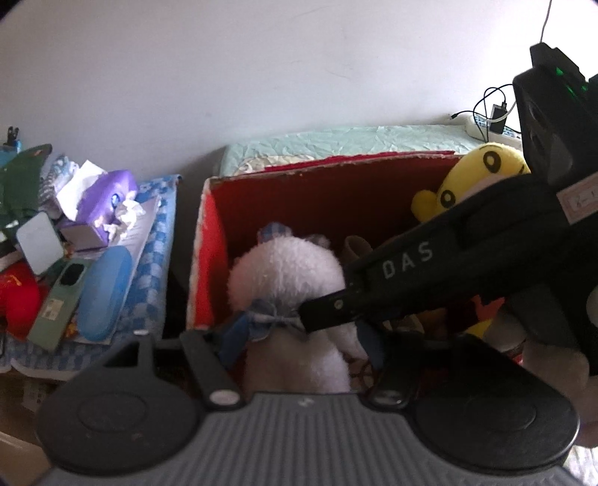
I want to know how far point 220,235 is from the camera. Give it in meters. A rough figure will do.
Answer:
0.23 m.
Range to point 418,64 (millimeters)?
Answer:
498 mm.
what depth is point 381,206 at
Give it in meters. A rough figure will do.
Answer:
0.26 m.
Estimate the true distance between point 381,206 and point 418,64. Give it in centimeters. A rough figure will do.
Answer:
49 cm.
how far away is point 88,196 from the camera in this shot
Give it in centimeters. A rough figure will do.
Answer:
36 cm.
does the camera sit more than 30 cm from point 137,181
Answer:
Yep.
